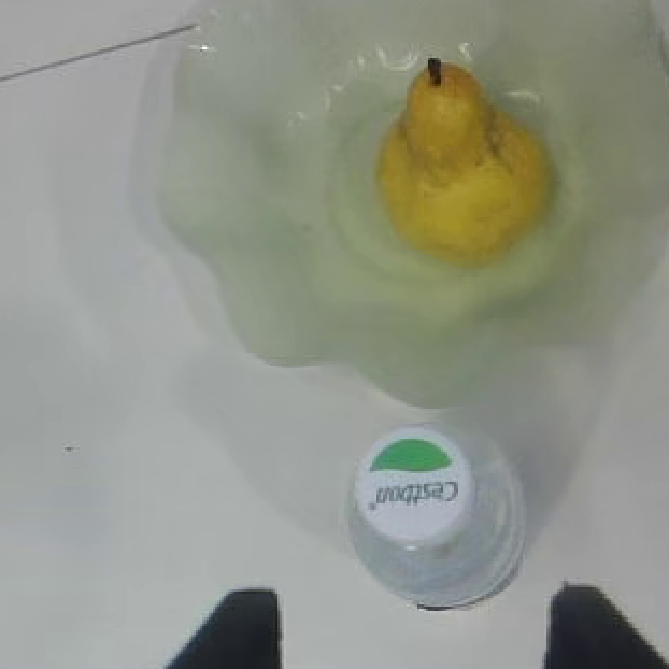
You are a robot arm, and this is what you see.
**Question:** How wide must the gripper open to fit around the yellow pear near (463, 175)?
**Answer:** Maybe 6.9 centimeters.

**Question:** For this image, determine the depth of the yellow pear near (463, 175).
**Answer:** 41.5 centimeters from the camera.

